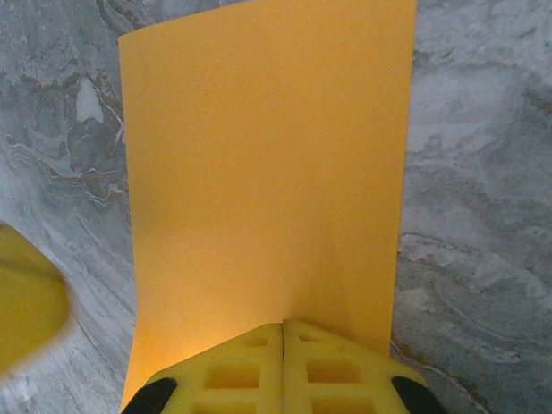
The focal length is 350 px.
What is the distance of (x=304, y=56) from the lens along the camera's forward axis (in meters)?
0.08

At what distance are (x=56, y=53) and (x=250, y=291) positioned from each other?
0.14 m

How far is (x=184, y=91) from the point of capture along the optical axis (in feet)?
0.35

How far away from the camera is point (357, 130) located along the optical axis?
0.07 metres

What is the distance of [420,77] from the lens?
2.60 inches

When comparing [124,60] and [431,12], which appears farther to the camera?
[124,60]

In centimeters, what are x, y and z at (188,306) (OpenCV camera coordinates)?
(-3.0, 3.4, 12.0)

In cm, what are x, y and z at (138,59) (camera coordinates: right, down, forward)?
(-4.6, -5.0, 11.7)

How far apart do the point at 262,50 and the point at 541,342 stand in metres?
0.09

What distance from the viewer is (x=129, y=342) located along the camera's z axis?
0.493 ft

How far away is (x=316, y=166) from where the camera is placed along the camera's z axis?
0.08 meters

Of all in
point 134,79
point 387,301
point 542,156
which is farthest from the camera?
point 134,79

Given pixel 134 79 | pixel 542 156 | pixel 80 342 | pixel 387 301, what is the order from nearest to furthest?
1. pixel 542 156
2. pixel 387 301
3. pixel 134 79
4. pixel 80 342

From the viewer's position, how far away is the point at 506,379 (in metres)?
0.07

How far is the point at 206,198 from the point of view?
107 mm

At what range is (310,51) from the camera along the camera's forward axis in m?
0.08

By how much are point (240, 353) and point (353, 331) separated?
0.091 feet

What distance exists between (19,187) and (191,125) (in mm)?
156

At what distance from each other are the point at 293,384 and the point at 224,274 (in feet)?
0.17

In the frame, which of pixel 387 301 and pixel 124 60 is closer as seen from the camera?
pixel 387 301

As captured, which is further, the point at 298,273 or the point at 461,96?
the point at 298,273

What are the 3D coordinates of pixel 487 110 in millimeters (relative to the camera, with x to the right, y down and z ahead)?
(37, -17, 60)

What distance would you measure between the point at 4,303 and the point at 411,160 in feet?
0.30
